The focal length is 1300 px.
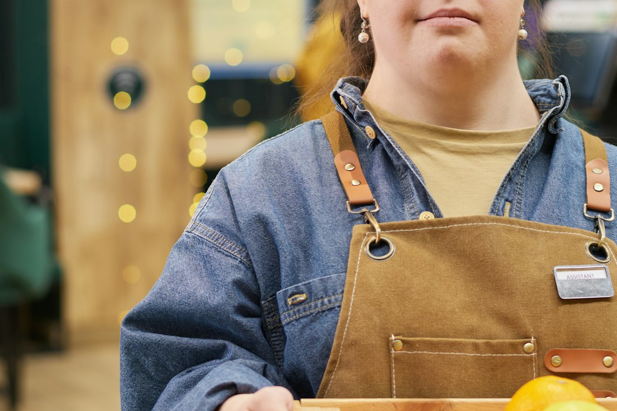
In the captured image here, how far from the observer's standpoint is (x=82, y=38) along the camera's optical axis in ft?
20.4

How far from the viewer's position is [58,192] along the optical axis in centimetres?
628

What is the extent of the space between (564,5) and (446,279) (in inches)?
189

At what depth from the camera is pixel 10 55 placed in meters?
6.54

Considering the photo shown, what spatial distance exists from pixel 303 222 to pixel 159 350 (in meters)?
0.21

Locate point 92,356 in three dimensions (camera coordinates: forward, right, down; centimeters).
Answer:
(625, -103, 73)

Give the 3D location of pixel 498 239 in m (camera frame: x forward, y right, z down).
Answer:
(1.38, 0.20, 0.04)

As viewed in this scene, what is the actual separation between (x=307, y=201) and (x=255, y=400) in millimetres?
275

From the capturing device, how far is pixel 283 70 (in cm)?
705

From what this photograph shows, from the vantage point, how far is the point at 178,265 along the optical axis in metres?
1.39

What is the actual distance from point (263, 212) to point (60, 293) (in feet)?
16.6

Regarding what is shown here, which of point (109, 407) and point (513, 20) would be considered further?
point (109, 407)

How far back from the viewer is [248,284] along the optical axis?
140cm

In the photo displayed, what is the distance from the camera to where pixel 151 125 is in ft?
20.9

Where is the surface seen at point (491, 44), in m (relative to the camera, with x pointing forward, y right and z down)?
(1.40, 0.20, -0.17)

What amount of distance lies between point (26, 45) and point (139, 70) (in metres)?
0.60

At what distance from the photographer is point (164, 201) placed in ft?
21.1

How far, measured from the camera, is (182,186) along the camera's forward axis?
644 centimetres

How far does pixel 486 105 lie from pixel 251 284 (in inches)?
13.3

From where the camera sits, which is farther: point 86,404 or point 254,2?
point 254,2

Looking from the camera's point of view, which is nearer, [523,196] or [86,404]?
[523,196]

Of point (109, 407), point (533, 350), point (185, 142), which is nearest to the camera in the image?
point (533, 350)

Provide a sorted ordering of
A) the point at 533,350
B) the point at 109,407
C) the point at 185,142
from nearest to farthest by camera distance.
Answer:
the point at 533,350 < the point at 109,407 < the point at 185,142
